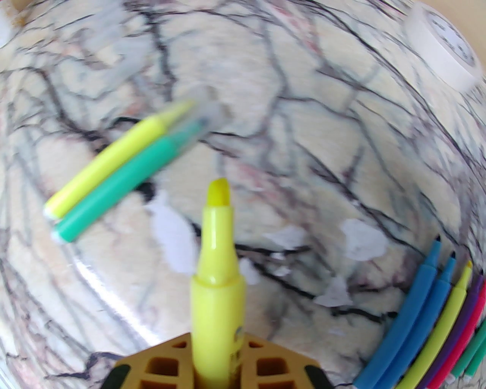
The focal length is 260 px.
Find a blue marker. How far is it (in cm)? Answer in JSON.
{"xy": [384, 355], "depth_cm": 10.8}
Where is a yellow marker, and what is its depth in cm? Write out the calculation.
Position in the image: (218, 287)
Edges: (191, 283), (245, 283)
Apparent span = 245 - 191 = 54 px
Real span ≈ 1.4 cm
Depth = focal length * real span / apparent span = 260 * 1.4 / 54 = 6.7 cm
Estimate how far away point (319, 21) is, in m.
0.170
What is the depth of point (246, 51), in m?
0.165
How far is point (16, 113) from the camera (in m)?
0.176
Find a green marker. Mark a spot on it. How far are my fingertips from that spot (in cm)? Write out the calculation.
Where the fingertips would meet: pixel (224, 323), depth ≈ 9.0 cm
Green marker: pixel (211, 116), depth ≈ 15.1 cm
Forward = object depth - fingertip depth = 15.1 - 9.0 = 6.1 cm
Right of the fingertips ≈ -0.7 cm
Down from the fingertips ≈ -9.8 cm
Distance = sqrt(forward^2 + right^2 + down^2) = sqrt(6.1^2 + (-0.7)^2 + (-9.8)^2) = 11.6 cm
